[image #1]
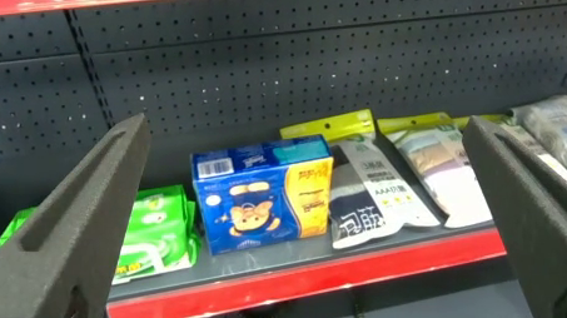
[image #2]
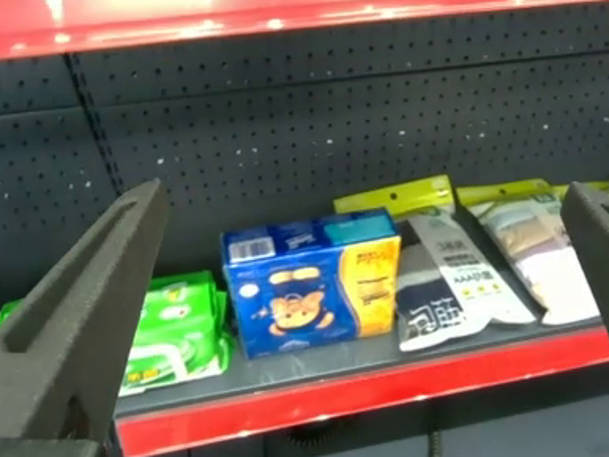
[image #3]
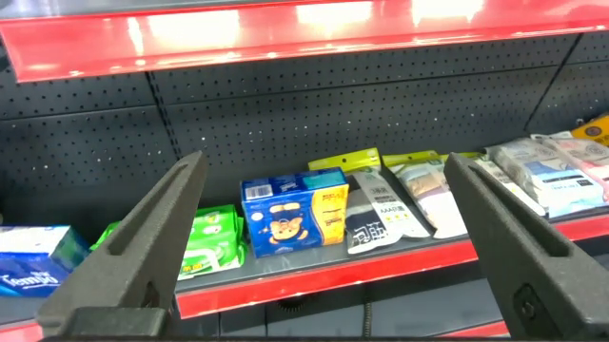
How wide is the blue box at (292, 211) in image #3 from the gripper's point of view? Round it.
0.16 m
